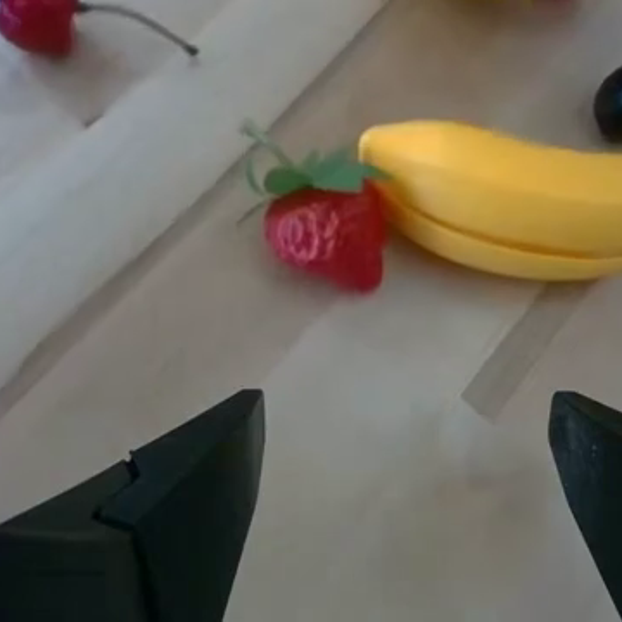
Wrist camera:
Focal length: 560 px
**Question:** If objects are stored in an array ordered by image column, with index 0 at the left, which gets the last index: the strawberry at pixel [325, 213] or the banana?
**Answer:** the banana

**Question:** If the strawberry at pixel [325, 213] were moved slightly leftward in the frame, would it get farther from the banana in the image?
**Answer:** yes

